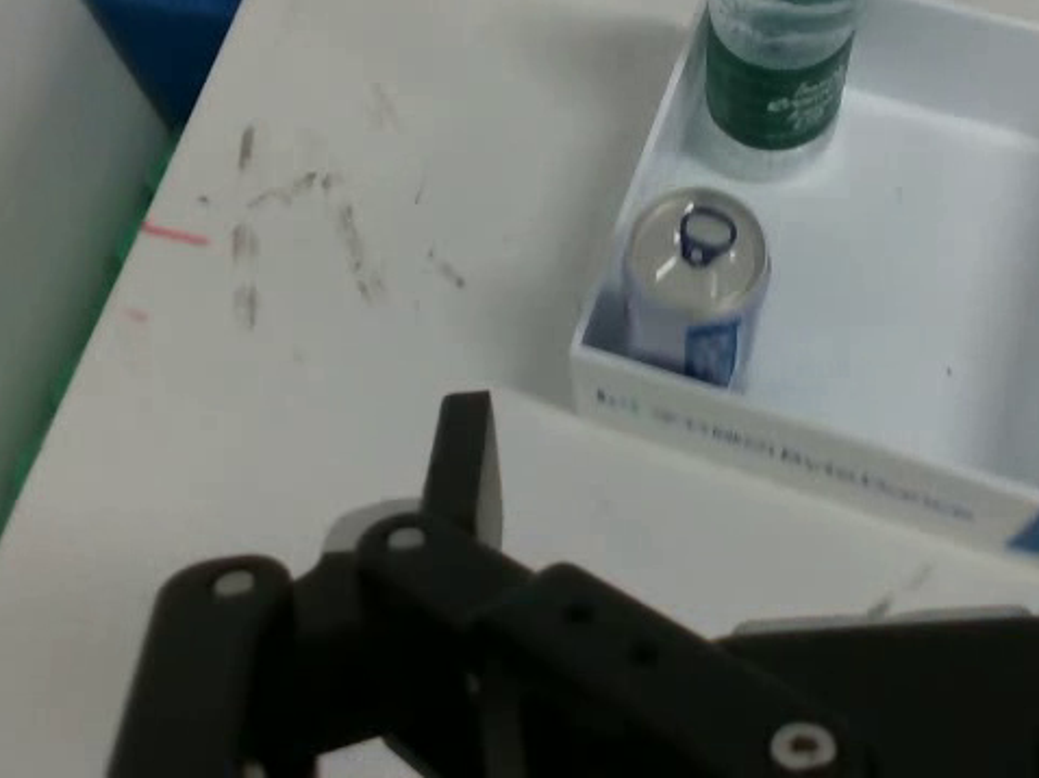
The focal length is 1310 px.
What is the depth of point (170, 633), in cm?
12.0
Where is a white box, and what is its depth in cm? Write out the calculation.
Position in the image: (1033, 196)
Edges: (880, 513), (1020, 22)
Size in the image = √((1020 − 880)² + (513 − 22)²) = 511 px
True size ≈ 21.0 cm
Distance = focal length × true size ÷ size in the image = 1310 × 21.0 ÷ 511 = 53.8 cm
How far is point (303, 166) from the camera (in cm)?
62.4
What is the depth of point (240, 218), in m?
0.613
